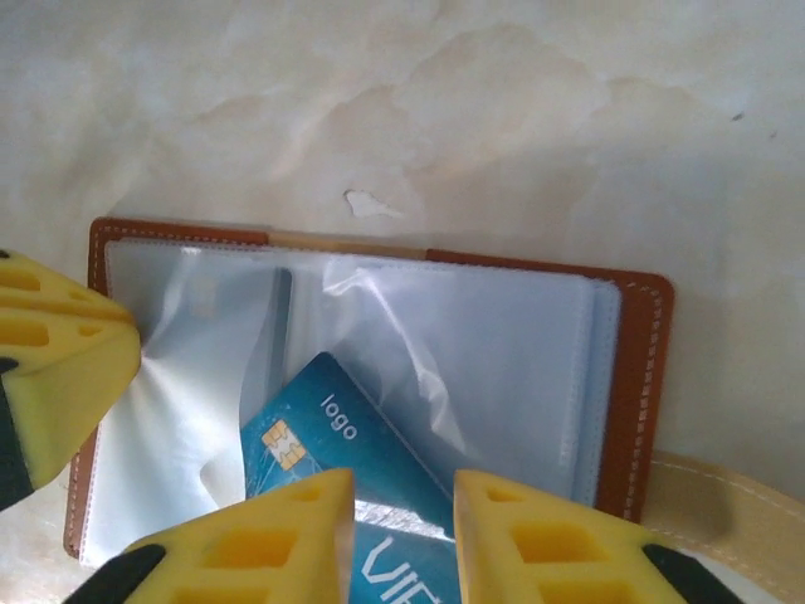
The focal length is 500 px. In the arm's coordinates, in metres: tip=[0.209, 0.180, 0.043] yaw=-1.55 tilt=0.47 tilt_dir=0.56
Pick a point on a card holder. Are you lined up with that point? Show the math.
Card holder: pixel (361, 273)
Where the gripper would land: (437, 440)
Error right in the image ≈ -0.020 m
Error up in the image ≈ 0.042 m
Image right, in the arm's axes = (cos(yaw), sin(yaw)) = (cos(-1.55), sin(-1.55)) = (0.021, -1.000)
Image up, in the arm's axes = (-sin(yaw), cos(yaw)) = (1.000, 0.021)
Move = error right × image right + error up × image up = -0.020 × (0.021, -1.000) + 0.042 × (1.000, 0.021) = (0.042, 0.021) m
Target = tip + move = (0.209, 0.180) + (0.042, 0.021) = (0.251, 0.201) m
Length of the move = √(0.042² + 0.021²) = 0.047 m
Lined up (within 0.02 m)? 0.047 ≥ 0.02, so no
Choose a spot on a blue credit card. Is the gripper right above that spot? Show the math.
Blue credit card: pixel (320, 424)
Where the gripper would land: (437, 440)
Error right in the image ≈ -0.028 m
Error up in the image ≈ 0.006 m
Image right, in the arm's axes = (cos(yaw), sin(yaw)) = (cos(-1.55), sin(-1.55)) = (0.021, -1.000)
Image up, in the arm's axes = (-sin(yaw), cos(yaw)) = (1.000, 0.021)
Move = error right × image right + error up × image up = -0.028 × (0.021, -1.000) + 0.006 × (1.000, 0.021) = (0.005, 0.028) m
Target = tip + move = (0.209, 0.180) + (0.005, 0.028) = (0.214, 0.208) m
Length of the move = √(0.005² + 0.028²) = 0.028 m
Lined up (within 0.02 m)? 0.028 ≥ 0.02, so no
